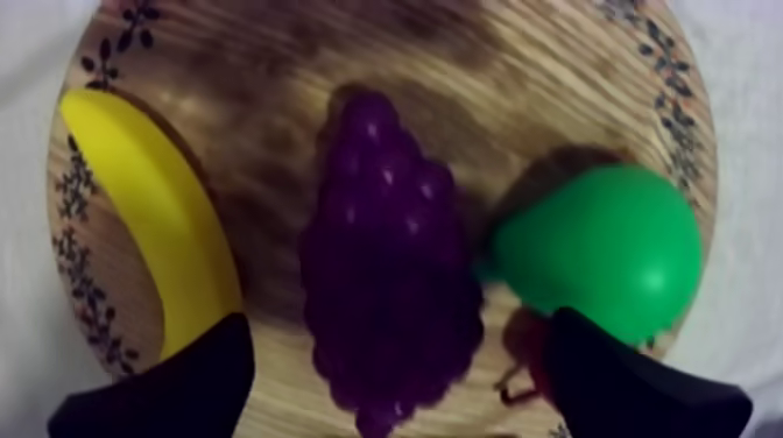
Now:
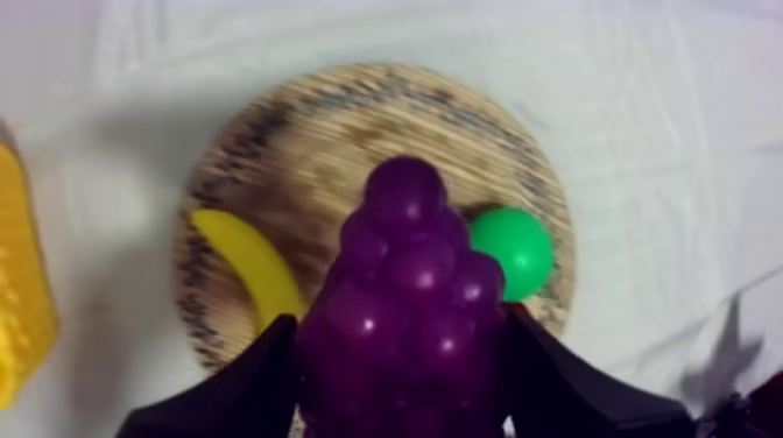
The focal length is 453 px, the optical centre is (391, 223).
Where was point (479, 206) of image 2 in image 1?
[588, 144]
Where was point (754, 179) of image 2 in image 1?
out of view
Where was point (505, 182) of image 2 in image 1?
[638, 111]
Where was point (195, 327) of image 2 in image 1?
[81, 283]
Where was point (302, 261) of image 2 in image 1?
[253, 195]
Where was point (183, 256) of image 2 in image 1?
[63, 169]
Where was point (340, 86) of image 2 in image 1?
out of view
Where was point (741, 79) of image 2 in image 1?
out of view
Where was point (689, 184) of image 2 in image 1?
out of view
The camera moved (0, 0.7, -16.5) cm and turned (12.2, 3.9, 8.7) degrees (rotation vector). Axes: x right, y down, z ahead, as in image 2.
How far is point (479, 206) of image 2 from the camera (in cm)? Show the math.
Match in image 1: (588, 144)
Lens distortion: too large to triangulate
Depth ≈ 35.7 cm
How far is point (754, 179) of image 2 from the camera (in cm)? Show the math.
Match in image 1: out of view, so can't triangulate
Depth ≈ 42.2 cm
